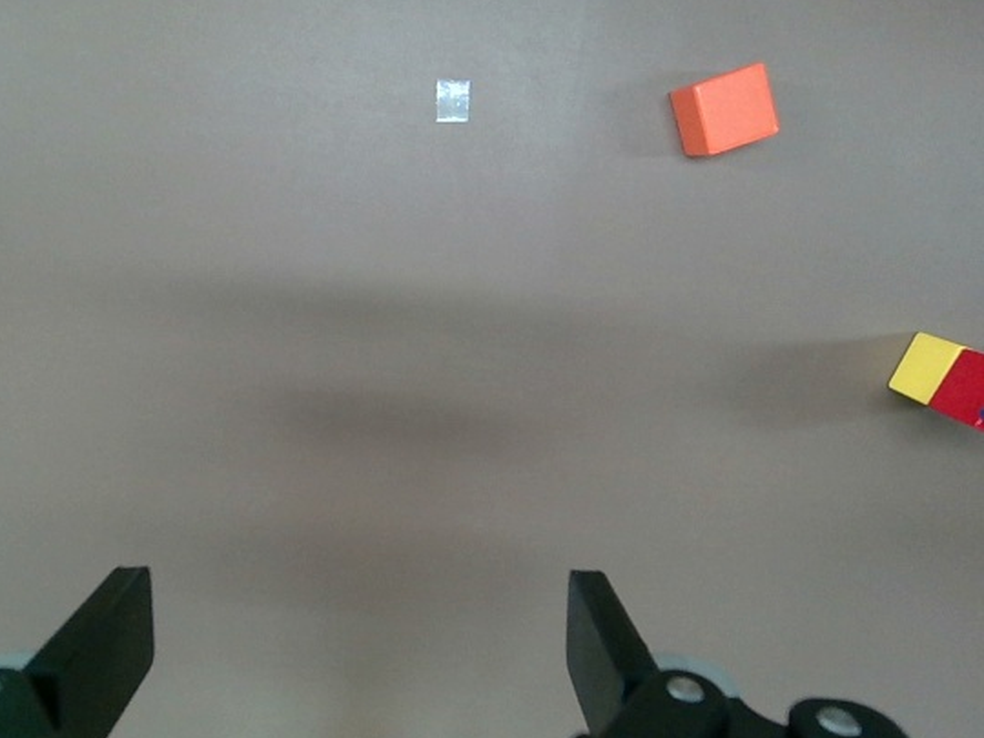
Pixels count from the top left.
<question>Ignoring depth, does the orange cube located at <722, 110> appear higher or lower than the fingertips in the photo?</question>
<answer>higher</answer>
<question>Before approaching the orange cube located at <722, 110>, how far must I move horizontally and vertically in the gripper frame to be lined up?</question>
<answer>22.6 centimeters right / 17.7 centimeters up</answer>
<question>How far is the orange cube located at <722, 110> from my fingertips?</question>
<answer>44.0 centimeters</answer>
